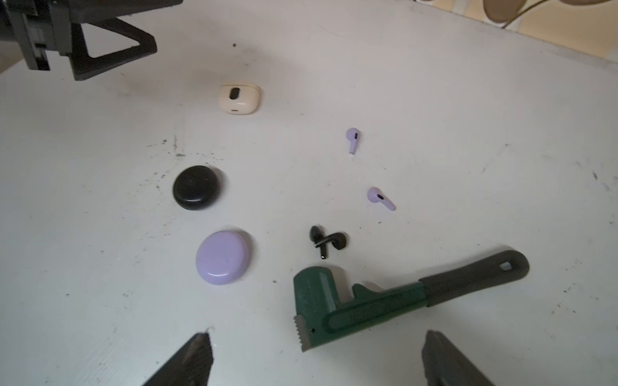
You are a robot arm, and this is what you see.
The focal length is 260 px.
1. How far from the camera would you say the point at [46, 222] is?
I'd estimate 29.9cm.
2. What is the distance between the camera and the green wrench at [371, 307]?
Depth: 22.9cm.
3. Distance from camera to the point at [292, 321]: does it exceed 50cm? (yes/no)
No.
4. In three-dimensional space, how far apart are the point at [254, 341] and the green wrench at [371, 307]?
It's about 10.8cm.
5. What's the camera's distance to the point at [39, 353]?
Roughly 24.0cm.
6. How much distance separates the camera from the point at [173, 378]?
Around 7.2cm.
